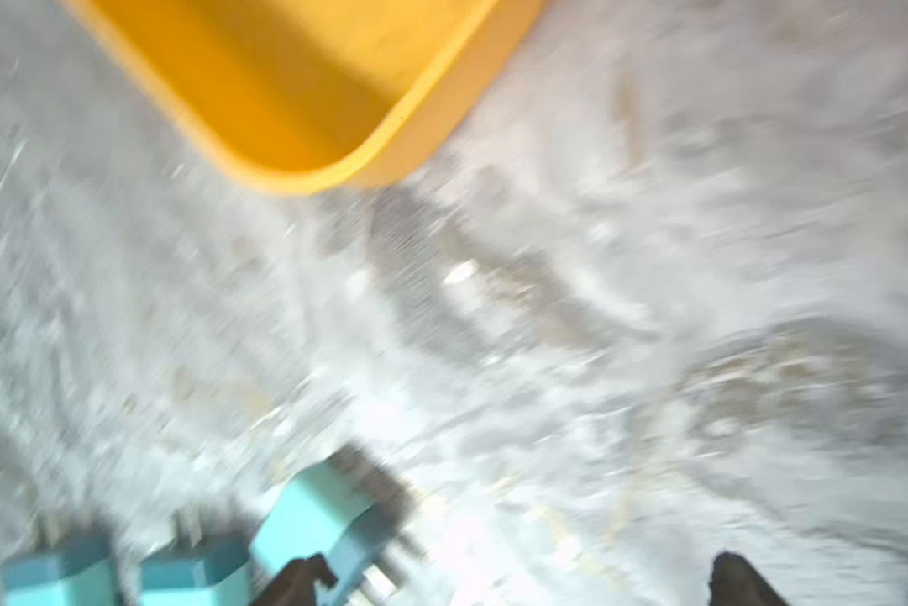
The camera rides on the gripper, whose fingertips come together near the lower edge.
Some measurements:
Q1. How far left/right must the TCP travel to sit in line with the teal plug @ [61, 590]? Reply in plain English.
A1. From here, 8.7 inches left.

Q2. Checking: how far is the teal plug @ [61, 590] from my camera right now? Reply in plain English.
A2. 10.5 inches.

